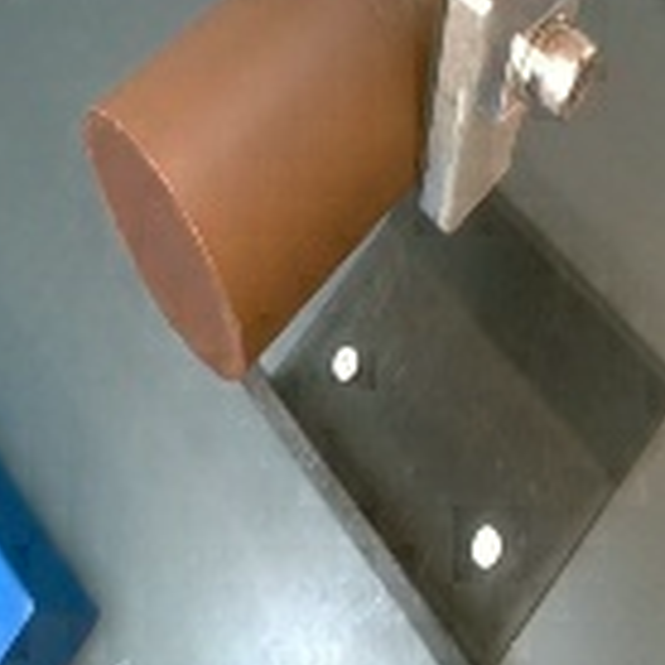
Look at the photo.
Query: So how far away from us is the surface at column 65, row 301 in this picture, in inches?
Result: 13.9 in
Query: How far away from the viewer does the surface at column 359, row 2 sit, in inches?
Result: 5.0 in
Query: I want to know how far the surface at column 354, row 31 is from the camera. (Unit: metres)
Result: 0.125 m
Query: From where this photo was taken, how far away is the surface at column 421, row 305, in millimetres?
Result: 311 mm
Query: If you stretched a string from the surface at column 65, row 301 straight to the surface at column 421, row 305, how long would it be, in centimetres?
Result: 16.8 cm
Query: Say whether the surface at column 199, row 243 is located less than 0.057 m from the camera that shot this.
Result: nope
